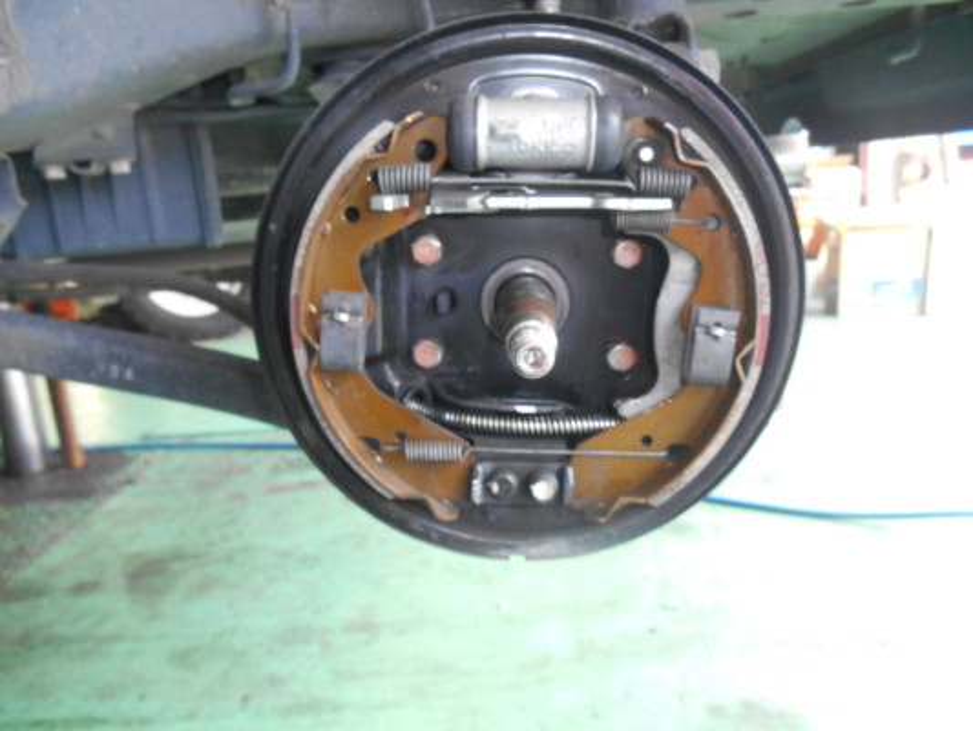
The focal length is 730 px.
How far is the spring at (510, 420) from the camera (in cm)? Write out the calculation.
Edges: (404, 404), (614, 426)
Actual size: about 9.3 cm
Size in pixels = sqrt((614 - 404)^2 + (426 - 404)^2) = 211 px
Distance = focal length * actual size / size in pixels = 730 * 9.3 / 211 = 32.2 cm
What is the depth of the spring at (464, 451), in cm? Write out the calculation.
Edges: (401, 451), (669, 452)
Actual size: about 11.3 cm
Size in pixels = sqrt((669 - 401)^2 + (452 - 451)^2) = 268 px
Distance = focal length * actual size / size in pixels = 730 * 11.3 / 268 = 30.8 cm
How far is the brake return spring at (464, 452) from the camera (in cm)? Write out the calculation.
Edges: (402, 451), (669, 452)
Actual size: about 11.2 cm
Size in pixels = sqrt((669 - 402)^2 + (452 - 451)^2) = 267 px
Distance = focal length * actual size / size in pixels = 730 * 11.2 / 267 = 30.6 cm
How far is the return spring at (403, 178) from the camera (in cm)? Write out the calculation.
Edges: (374, 180), (433, 175)
Actual size: about 2.2 cm
Size in pixels = sqrt((433 - 374)^2 + (180 - 175)^2) = 59 px
Distance = focal length * actual size / size in pixels = 730 * 2.2 / 59 = 27.2 cm
